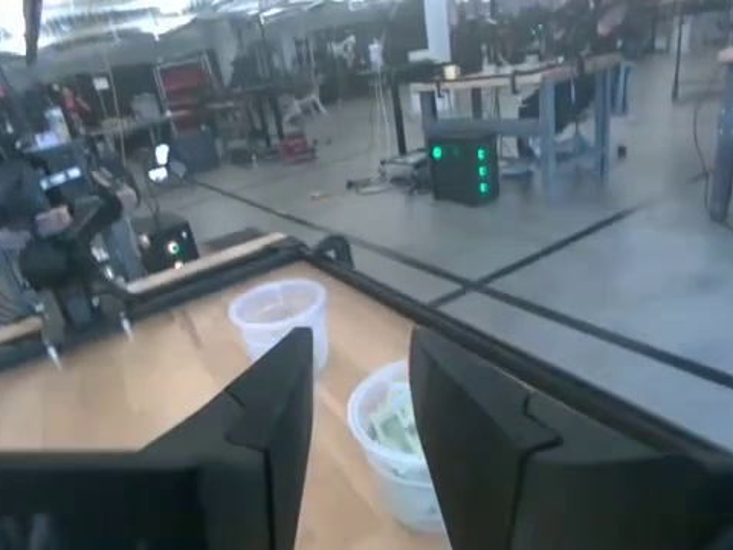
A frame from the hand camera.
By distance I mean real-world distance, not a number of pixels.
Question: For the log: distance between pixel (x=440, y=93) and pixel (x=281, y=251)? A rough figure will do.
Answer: About 3.3 meters, straight-line.

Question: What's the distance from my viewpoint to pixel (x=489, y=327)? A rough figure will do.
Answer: I'd say 2.1 meters.

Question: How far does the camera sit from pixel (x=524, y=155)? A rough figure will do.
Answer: Approximately 3.6 meters.

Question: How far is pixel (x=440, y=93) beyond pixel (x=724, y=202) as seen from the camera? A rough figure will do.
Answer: Roughly 1.1 meters farther from the camera.

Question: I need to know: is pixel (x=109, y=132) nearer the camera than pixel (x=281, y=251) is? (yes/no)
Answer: No

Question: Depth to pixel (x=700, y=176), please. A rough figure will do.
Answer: Maybe 3.3 meters.

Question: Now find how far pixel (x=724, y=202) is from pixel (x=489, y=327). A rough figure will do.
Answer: Best guess: 1.6 meters.

